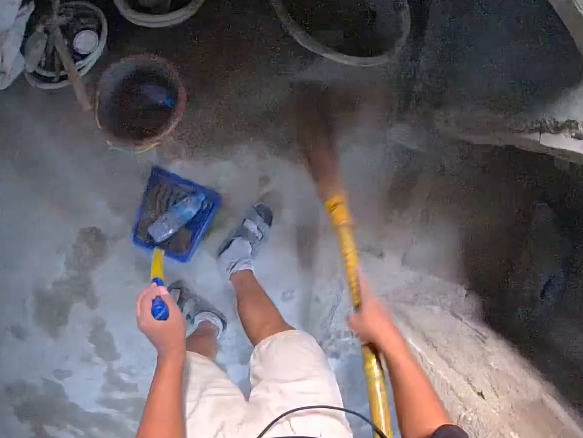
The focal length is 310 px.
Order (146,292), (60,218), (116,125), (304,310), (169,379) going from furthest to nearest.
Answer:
1. (304,310)
2. (60,218)
3. (116,125)
4. (146,292)
5. (169,379)

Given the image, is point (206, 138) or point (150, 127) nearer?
point (150, 127)

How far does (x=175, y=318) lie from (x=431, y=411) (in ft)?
1.60

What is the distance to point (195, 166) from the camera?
1035 millimetres

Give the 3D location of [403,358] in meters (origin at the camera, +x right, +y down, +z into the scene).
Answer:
(0.202, 0.232, 0.475)

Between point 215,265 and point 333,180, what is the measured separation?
0.56m

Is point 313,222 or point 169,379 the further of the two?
point 313,222

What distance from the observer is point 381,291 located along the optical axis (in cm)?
132.5

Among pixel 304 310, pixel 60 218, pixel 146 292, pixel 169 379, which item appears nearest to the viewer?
pixel 169 379

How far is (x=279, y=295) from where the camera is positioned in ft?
4.22

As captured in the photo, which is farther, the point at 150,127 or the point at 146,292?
the point at 150,127

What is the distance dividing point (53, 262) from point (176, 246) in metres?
0.53

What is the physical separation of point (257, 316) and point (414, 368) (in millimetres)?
496

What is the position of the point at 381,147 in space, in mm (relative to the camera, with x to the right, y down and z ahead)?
(358, -281, 1167)

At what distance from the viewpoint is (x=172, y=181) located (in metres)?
1.02

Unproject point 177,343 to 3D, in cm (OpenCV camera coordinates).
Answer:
(-19.7, 22.1, 49.4)

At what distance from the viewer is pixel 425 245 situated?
52.90 inches

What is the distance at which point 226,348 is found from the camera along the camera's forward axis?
1288 millimetres

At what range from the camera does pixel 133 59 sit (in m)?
0.75

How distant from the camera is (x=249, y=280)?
1004 mm

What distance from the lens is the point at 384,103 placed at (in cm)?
110.6

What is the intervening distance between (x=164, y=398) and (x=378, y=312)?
42.0 centimetres

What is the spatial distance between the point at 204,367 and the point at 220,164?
0.69m
